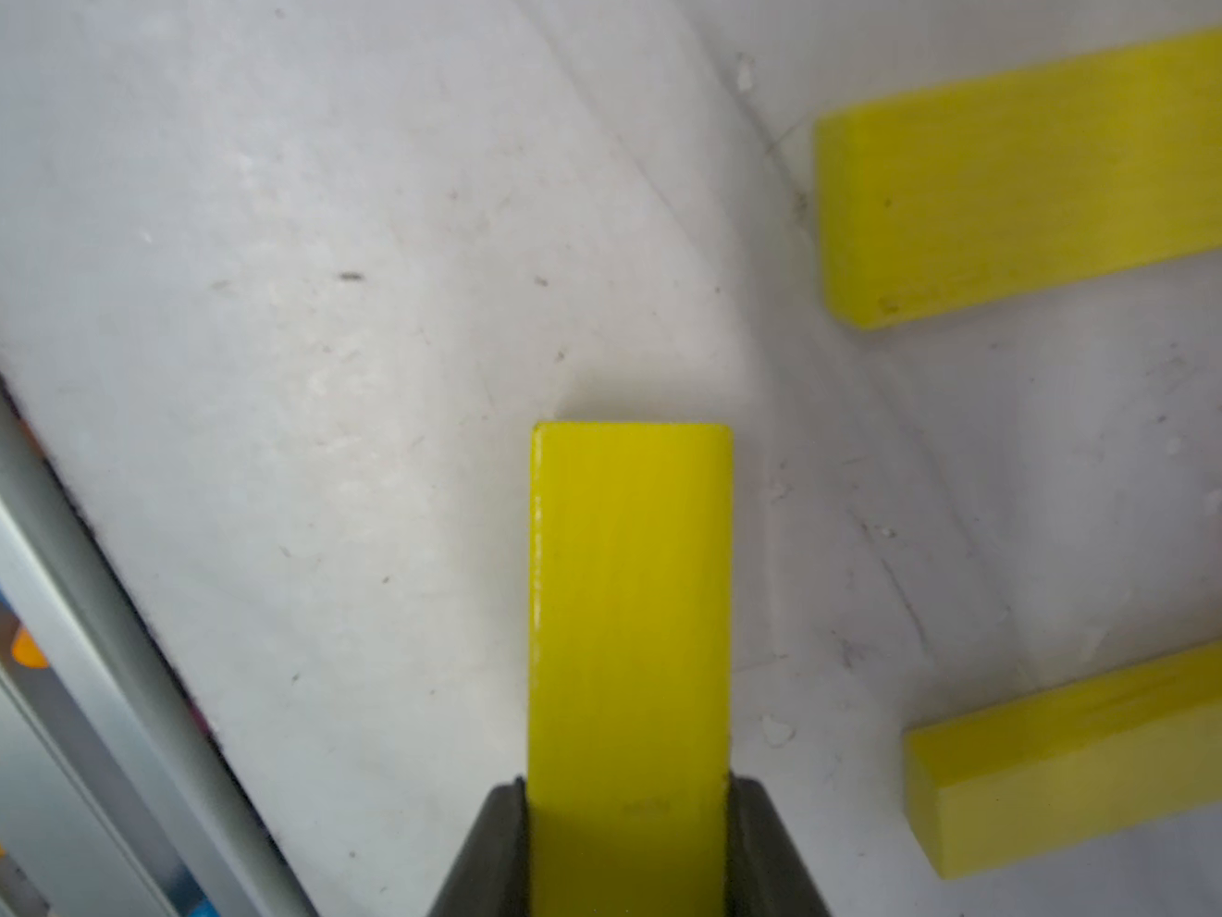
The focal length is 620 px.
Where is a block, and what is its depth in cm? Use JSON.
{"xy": [1202, 724], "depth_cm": 13.1}
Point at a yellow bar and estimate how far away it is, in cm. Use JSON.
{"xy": [628, 675], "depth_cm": 8.4}
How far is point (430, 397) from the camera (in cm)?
10.2
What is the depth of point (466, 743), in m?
0.13
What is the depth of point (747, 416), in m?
0.11
